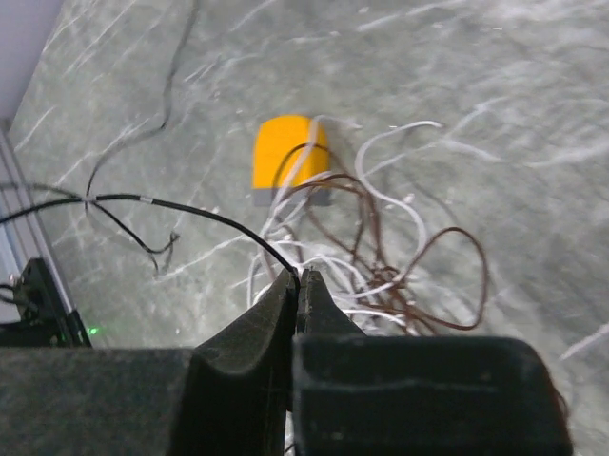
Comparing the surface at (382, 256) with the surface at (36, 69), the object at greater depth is the surface at (36, 69).
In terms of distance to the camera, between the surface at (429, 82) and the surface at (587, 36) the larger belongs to the surface at (429, 82).
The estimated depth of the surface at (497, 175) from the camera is 19.0 cm.
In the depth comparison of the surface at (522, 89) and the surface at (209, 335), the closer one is the surface at (522, 89).
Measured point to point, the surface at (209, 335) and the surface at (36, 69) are 37.6 cm apart.
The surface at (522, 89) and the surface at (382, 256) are 10.5 cm apart.
